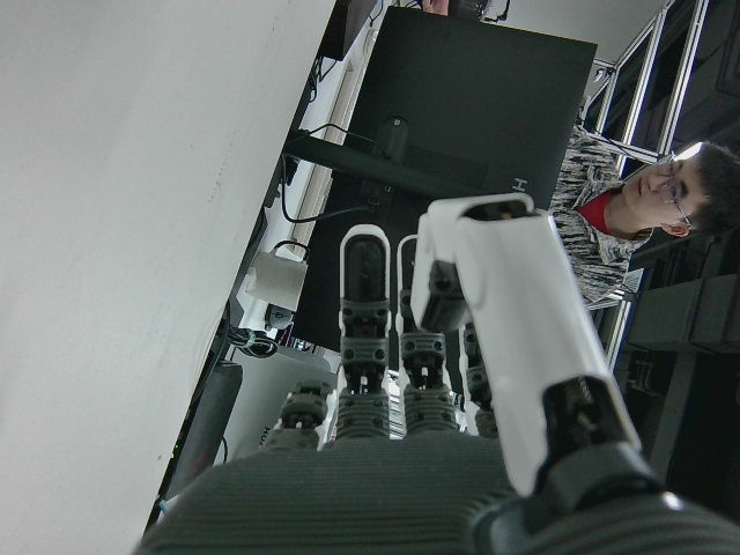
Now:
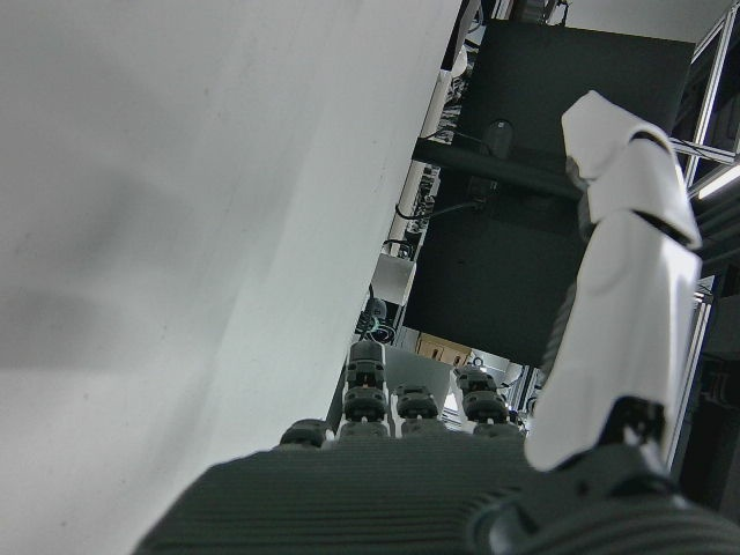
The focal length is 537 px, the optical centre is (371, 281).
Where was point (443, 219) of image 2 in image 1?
[334, 222]
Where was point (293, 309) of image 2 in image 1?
[54, 356]
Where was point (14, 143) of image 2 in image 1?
out of view
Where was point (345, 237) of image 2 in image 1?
[157, 258]
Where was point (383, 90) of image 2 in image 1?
[196, 85]
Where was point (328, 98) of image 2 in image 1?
[61, 98]
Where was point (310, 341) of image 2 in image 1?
[111, 383]
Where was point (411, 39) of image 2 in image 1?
[244, 25]
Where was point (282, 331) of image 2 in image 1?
[36, 385]
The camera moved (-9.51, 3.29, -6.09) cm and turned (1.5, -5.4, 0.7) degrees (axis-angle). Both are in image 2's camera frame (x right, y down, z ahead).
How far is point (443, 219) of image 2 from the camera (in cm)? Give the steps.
In image 1: (334, 222)
Lens distortion: small
With the camera's turn undone = (334, 222) rotated by (-1.5, 5.4, -0.7) degrees = (384, 236)
Parallax in x = 384 - 443 = -59 px
Pixels from centre = 384 - 371 = 13 px
Depth = (focal length * move right - pixels from centre * move ahead) / parallax = (537 * (-9.51) - 13 * (-6.09)) / (-59) = (-5106.87 - (-79.17)) / (-59) = -5027.7 / (-59) = 85.2 cm
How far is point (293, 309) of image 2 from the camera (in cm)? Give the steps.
In image 1: (54, 356)
Lens distortion: small
With the camera's turn undone = (54, 356) rotated by (-1.5, 5.4, -0.7) degrees = (119, 370)
Parallax in x = 119 - 293 = -174 px
Pixels from centre = 119 - 371 = -252 px
Depth = (focal length * move right - pixels from centre * move ahead) / parallax = (537 * (-9.51) - (-252) * (-6.09)) / (-174) = (-5106.87 - 1534.68) / (-174) = -6641.55 / (-174) = 38.2 cm
